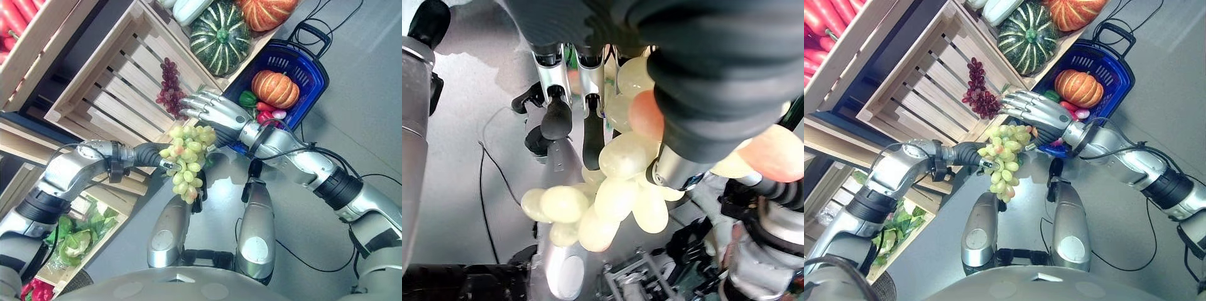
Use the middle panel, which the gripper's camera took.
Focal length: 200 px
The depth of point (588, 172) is 14.3 centimeters.
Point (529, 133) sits 51.7 centimeters from the camera.
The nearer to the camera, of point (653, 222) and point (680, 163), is point (680, 163).
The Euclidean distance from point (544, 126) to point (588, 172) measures 4.4 centimeters.
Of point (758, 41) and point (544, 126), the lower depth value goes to point (758, 41).
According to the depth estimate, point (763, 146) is 8.3 centimeters from the camera.
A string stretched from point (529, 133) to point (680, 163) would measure 50.4 centimeters.
